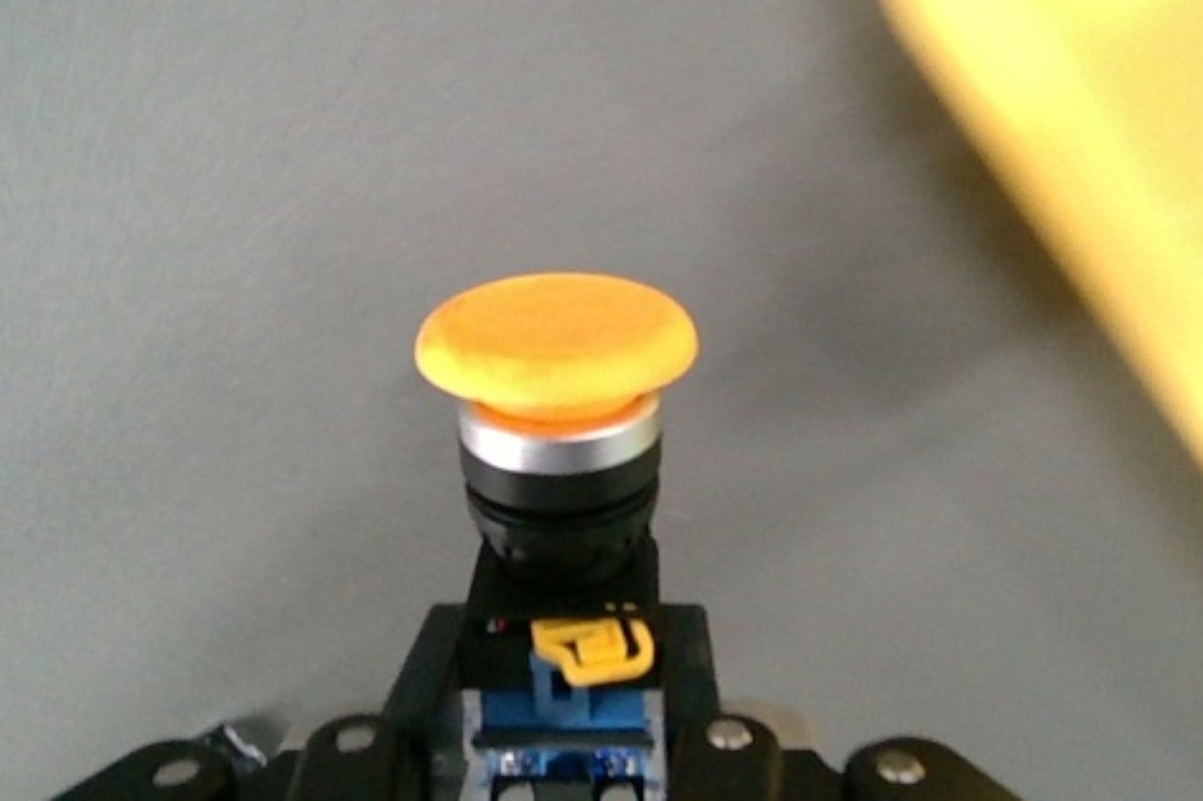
A gripper closing on the orange-yellow-capped button at pixel (565, 349) needs an opening of about 4 centimetres.
